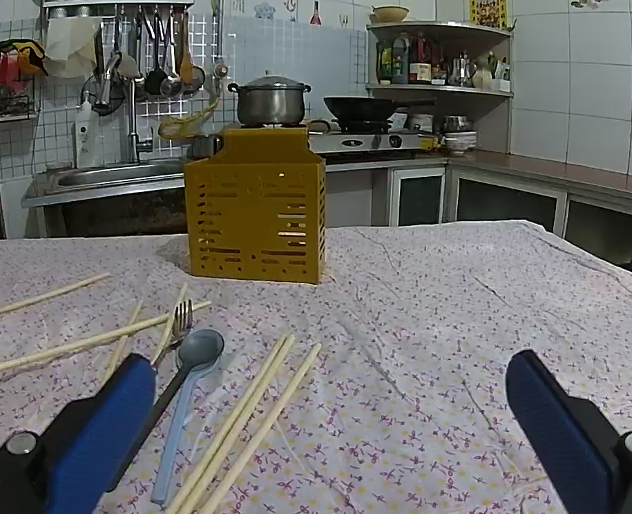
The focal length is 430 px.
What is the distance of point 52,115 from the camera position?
130.4cm

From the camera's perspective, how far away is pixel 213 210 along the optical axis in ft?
1.50

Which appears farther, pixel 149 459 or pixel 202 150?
pixel 202 150

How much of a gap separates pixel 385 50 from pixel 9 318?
2062mm

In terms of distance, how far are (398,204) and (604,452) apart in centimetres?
154.9

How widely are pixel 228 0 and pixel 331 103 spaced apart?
637mm

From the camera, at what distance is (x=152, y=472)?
0.20 meters

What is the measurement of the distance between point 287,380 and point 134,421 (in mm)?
208

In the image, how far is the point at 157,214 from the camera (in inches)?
45.80

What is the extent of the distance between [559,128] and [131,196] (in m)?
1.82

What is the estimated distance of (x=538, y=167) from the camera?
1.47m

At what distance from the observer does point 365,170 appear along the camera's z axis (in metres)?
1.52

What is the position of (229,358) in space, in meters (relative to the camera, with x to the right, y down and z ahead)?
(-0.066, 0.078, 0.317)

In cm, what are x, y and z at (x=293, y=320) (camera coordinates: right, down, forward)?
(-2.1, 5.7, 38.3)

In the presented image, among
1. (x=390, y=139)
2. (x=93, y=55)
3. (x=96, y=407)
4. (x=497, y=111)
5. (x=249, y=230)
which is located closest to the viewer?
(x=96, y=407)

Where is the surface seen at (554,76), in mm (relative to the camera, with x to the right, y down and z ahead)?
(1128, -840, 1655)

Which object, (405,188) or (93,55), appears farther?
(405,188)

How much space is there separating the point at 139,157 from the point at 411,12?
65.57 inches

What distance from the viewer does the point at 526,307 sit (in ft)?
1.25

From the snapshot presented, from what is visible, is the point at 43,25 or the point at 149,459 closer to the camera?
the point at 149,459

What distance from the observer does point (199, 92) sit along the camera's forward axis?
157.4 centimetres

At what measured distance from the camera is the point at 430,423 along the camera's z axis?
0.24 metres

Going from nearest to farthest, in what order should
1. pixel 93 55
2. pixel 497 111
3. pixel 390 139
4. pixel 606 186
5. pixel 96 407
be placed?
pixel 96 407
pixel 606 186
pixel 93 55
pixel 390 139
pixel 497 111
